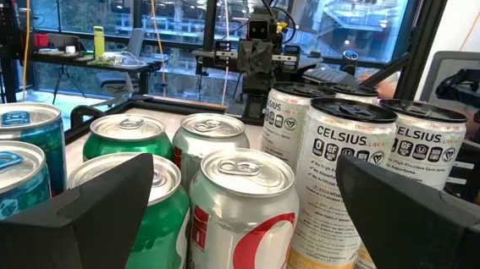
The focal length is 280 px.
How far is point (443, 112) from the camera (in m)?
0.206
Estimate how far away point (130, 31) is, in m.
3.437
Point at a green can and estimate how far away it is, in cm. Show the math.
Pixel: (129, 133)
Opposite edges: (88, 137), (166, 136)
Size in pixels = sqrt((166 - 88)**2 + (137 - 136)**2) = 78 px
Actual size ~ 5.5 cm
Distance from the camera = focal length * actual size / size in pixels = 280 * 5.5 / 78 = 19.7 cm
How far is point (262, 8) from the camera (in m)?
0.639
